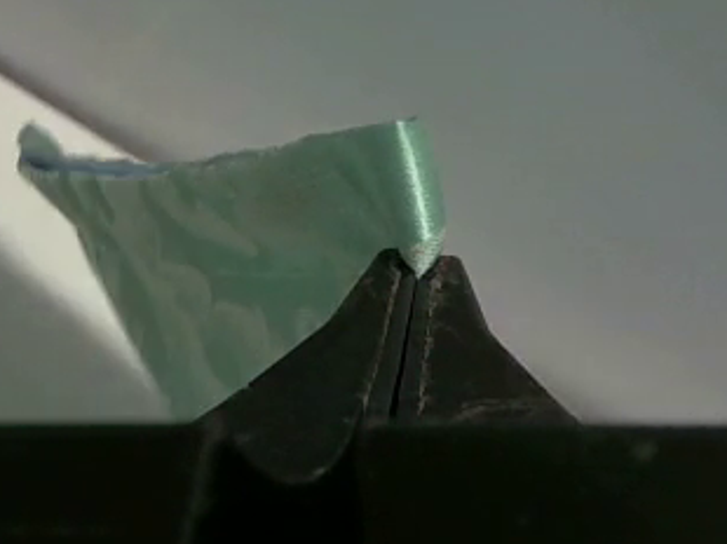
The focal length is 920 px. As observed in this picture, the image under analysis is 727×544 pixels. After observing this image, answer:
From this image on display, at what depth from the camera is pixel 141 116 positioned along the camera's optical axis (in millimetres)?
587

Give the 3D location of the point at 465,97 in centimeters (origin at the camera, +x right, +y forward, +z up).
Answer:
(5.5, 49.0, 9.5)

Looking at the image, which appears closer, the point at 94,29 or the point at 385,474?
the point at 385,474

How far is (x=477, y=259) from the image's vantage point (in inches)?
24.56

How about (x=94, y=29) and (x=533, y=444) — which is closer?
(x=533, y=444)

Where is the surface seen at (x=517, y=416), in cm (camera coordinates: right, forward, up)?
(1.4, 8.3, -1.3)

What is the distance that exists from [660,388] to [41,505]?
2.383 feet

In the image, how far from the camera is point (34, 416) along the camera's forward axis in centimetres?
53.8

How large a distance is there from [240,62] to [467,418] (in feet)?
1.508

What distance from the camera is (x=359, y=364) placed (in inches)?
3.86

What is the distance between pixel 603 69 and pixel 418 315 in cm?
36.7

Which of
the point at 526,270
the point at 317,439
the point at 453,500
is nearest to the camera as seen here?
the point at 453,500

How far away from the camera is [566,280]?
618mm

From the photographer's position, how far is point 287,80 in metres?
0.519

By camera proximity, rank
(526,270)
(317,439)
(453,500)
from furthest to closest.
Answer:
(526,270)
(317,439)
(453,500)

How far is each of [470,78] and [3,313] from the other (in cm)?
29.4

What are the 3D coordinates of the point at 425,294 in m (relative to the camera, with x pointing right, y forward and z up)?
(0.008, 0.122, -0.003)

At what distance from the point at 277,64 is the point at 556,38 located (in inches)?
6.29

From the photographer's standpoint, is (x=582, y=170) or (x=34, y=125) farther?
(x=34, y=125)

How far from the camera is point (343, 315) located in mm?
114

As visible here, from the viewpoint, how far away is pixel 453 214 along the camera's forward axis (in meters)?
0.587

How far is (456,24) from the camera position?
1.468 ft

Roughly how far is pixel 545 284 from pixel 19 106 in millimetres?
359
